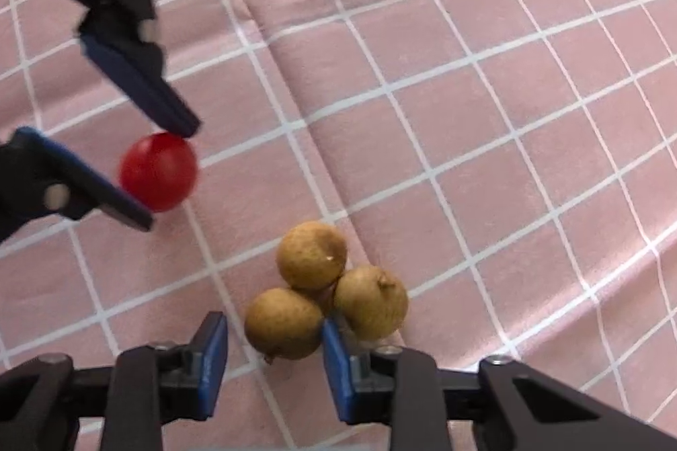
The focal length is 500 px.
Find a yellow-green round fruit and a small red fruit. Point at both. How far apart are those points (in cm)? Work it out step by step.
Yellow-green round fruit: pixel (312, 253), depth ≈ 16.9 cm
Small red fruit: pixel (158, 168), depth ≈ 16.8 cm
Difference in the image plane ≈ 5.9 cm
Depth difference = 16.9 - 16.8 = 0.1 cm
Distance = sqrt(difference in the image plane^2 + depth difference^2) = sqrt(5.9^2 + 0.1^2) = 5.9 cm
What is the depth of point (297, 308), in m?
0.161
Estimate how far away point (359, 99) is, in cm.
20.0
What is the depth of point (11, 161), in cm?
10.9
